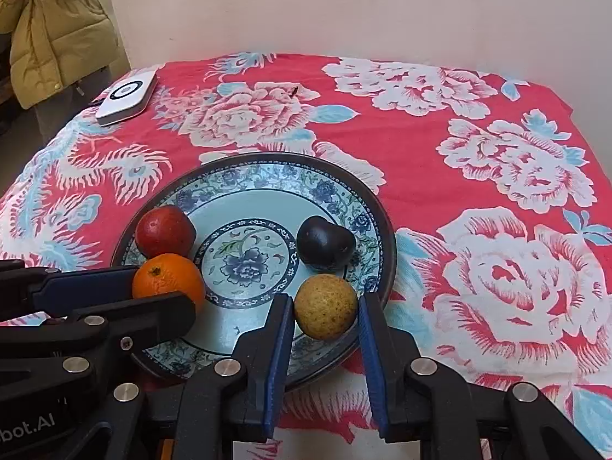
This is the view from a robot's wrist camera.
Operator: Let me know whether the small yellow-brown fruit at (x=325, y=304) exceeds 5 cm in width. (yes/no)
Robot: no
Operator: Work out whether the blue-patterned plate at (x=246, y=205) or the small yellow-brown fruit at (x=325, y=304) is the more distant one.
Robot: Comparing the small yellow-brown fruit at (x=325, y=304) and the blue-patterned plate at (x=246, y=205), the more distant object is the blue-patterned plate.
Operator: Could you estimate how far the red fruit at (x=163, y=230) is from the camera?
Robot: The camera sees the red fruit at (x=163, y=230) at a depth of 14.9 cm.
